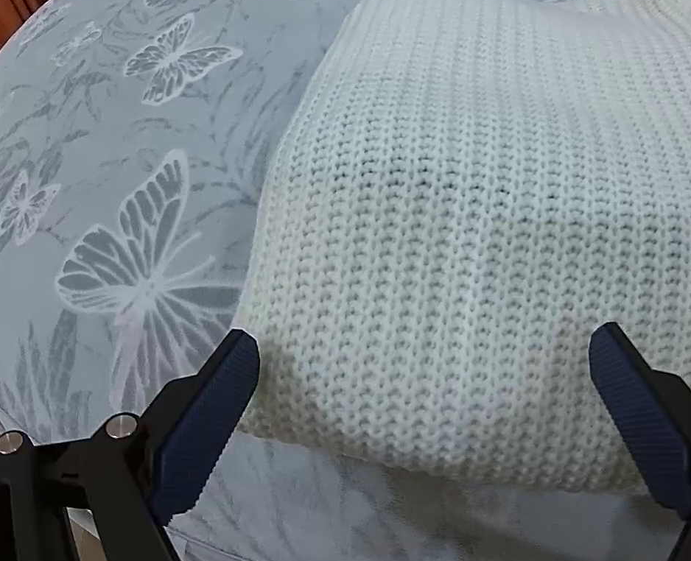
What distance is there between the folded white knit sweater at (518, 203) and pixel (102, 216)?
23.4 cm
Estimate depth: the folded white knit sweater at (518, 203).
12.1 cm
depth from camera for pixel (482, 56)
15.2 cm
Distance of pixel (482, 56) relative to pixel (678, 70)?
8.6 cm
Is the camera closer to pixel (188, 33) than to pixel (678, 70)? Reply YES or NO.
NO
